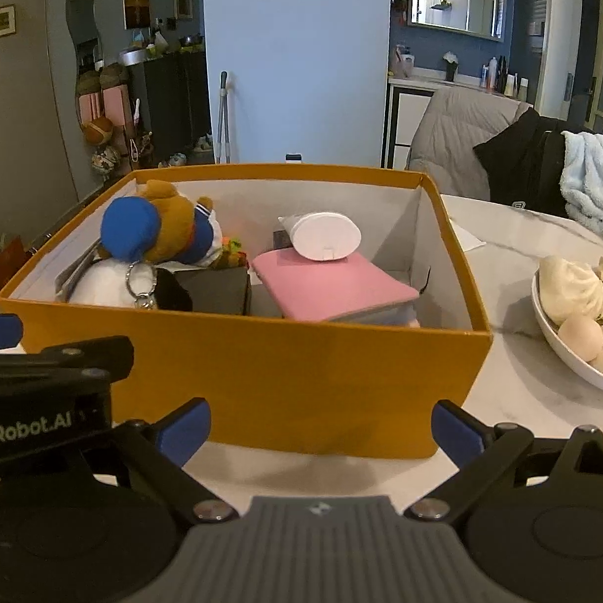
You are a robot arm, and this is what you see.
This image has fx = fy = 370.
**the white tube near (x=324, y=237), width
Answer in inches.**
Roughly 1.2 inches.

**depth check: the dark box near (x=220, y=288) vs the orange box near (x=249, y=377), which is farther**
The dark box.

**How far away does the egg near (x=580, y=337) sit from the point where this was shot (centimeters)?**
Roughly 26.2 centimeters.

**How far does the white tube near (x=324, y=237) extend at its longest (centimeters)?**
Roughly 4.4 centimeters.

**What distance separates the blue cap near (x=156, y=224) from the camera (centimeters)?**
Roughly 23.0 centimeters.

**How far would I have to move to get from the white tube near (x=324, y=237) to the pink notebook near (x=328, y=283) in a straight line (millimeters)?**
Roughly 35 millimeters.

